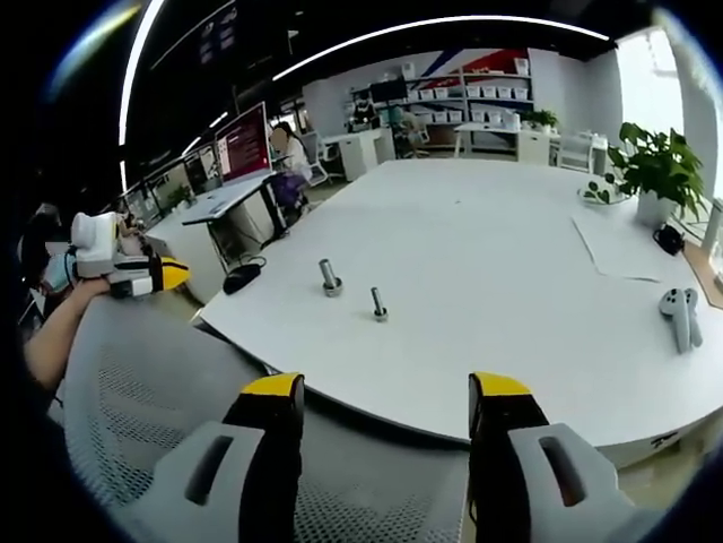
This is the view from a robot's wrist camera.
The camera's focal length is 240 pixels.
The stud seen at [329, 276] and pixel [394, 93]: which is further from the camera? pixel [394, 93]
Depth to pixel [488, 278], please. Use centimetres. 37.5 centimetres
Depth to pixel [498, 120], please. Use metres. 2.585 metres
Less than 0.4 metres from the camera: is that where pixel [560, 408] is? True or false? true
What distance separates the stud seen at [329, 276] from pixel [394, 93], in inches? 161.9 inches
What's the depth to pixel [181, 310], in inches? 73.5 inches
